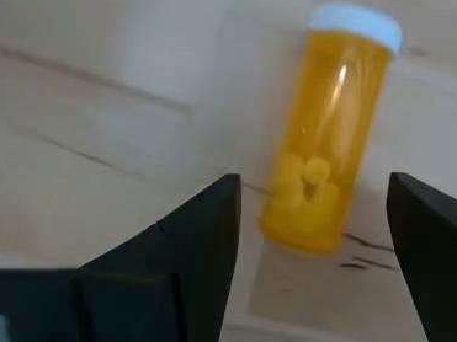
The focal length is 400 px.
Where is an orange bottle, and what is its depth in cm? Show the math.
Pixel: (329, 139)
Edge pixels: (301, 250), (362, 6)
Span in pixels = sqrt((362 - 301)^2 + (250 - 6)^2) = 252 px
True span ≈ 6.8 cm
Depth = focal length * true span / span in pixels = 400 * 6.8 / 252 = 10.8 cm
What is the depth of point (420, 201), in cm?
8.5
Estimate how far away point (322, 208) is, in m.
0.106
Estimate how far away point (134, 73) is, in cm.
11.3
